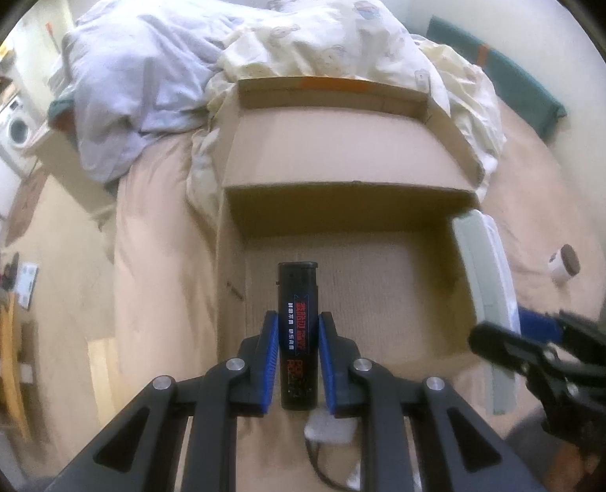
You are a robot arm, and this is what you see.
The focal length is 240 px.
closer to camera: the tan sheet seen at x=155, y=262 or the box seen at x=340, y=160? Tell me briefly.
the box
Range to the black lighter seen at x=298, y=333? In centimeters, please. Tell me briefly.
Looks like 10.5 centimetres.
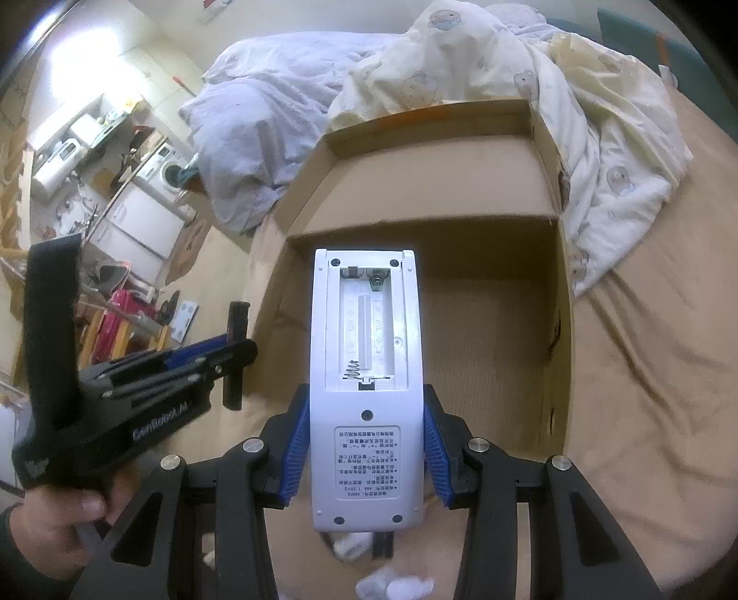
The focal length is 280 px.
closer to camera: the white remote seen at x=367, y=369 or the point at x=527, y=272? Tell me briefly.
the white remote seen at x=367, y=369
Range to the point at x=318, y=99? In centimeters, please. Tell me briefly.
Looks like 53.4 centimetres.
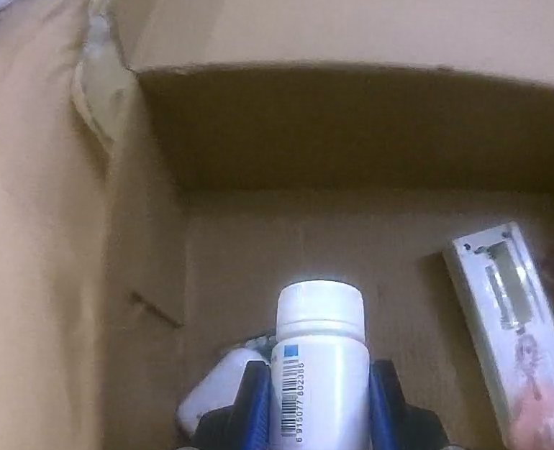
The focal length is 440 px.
closer to camera: the white bottle seen at x=322, y=369 or the box seen at x=396, y=6? Tell me briefly.
the white bottle
Range to the white case seen at x=216, y=390? In centimeters, please. Tell me briefly.
Looks like 19.2 centimetres.
